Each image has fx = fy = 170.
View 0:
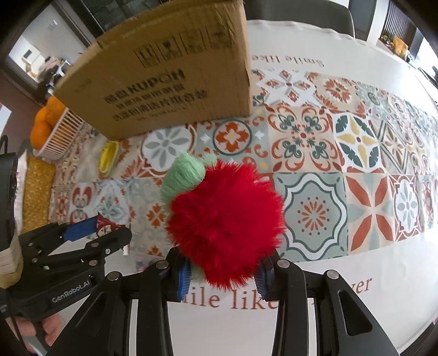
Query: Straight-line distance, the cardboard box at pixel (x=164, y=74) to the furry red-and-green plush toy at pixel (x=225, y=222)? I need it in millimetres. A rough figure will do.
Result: 146 mm
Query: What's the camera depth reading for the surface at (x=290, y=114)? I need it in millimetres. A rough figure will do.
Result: 197 mm
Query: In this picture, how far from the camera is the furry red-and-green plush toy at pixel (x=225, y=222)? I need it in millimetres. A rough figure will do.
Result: 73 mm
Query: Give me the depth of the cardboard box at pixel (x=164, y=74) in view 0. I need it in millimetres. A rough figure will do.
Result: 127 mm
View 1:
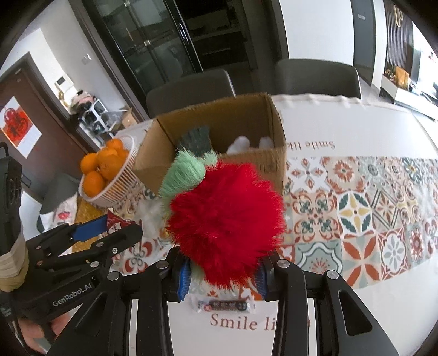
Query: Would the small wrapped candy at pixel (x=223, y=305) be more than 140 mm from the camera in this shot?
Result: yes
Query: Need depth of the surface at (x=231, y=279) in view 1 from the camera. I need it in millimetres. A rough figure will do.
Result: 74 mm
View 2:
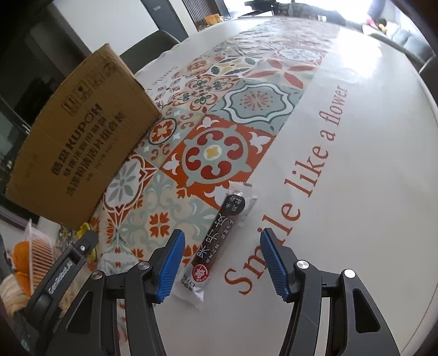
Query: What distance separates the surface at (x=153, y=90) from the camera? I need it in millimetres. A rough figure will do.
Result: 305 mm
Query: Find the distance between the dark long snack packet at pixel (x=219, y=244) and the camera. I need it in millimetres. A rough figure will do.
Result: 117 mm
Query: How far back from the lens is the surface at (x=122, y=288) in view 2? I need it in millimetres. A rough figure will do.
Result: 61 mm
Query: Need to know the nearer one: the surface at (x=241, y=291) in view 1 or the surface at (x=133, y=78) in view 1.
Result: the surface at (x=241, y=291) in view 1
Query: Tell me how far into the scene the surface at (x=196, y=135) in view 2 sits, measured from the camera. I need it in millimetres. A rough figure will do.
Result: 192 mm
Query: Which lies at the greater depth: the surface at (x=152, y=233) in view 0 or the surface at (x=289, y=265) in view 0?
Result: the surface at (x=152, y=233) in view 0
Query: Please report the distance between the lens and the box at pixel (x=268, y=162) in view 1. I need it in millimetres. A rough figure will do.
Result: 202 mm
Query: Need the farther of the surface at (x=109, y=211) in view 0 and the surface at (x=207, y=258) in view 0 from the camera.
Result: the surface at (x=109, y=211) in view 0
